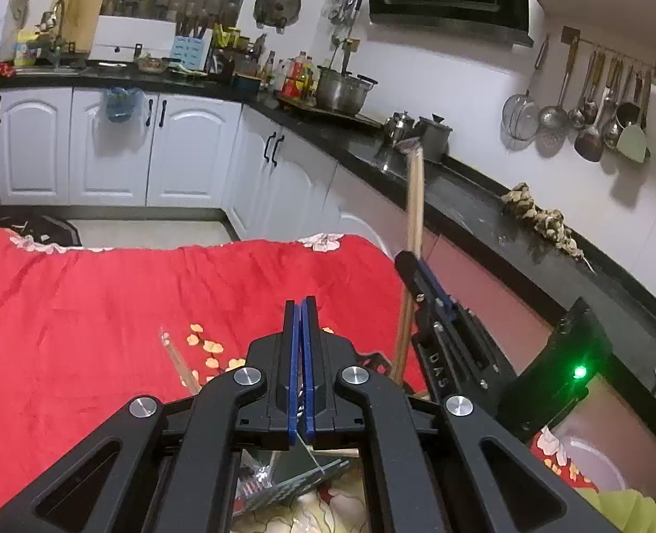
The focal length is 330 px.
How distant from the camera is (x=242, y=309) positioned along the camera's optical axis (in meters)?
0.45

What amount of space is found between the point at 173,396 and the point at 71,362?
4.89 inches

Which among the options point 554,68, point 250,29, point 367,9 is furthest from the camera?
point 250,29

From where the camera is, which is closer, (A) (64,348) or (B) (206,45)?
(A) (64,348)

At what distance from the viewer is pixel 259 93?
159.5cm

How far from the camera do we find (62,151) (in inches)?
41.69

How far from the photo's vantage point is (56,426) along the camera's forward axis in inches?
8.24

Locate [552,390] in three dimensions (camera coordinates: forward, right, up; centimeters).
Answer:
(13.4, 11.7, -6.6)

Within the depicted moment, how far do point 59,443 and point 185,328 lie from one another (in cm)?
21.6

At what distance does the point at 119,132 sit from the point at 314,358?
1.55 m

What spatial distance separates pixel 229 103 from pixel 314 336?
5.130 feet

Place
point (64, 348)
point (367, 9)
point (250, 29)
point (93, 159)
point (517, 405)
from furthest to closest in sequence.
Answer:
1. point (250, 29)
2. point (367, 9)
3. point (93, 159)
4. point (64, 348)
5. point (517, 405)

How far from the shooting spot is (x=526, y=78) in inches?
34.06

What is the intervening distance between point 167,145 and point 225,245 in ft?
3.56

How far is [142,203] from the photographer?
1.46m

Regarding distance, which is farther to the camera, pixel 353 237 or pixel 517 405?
pixel 353 237

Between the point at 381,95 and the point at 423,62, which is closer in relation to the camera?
the point at 423,62

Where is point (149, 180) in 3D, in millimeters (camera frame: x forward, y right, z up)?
(1401, -862, 405)

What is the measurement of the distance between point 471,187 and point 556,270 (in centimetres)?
50.2

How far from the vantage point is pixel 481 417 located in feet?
0.21

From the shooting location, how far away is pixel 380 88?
144.7 cm

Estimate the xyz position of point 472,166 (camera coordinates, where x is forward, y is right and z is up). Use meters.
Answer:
(1.123, 0.551, 0.358)

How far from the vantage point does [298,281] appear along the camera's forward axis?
545mm
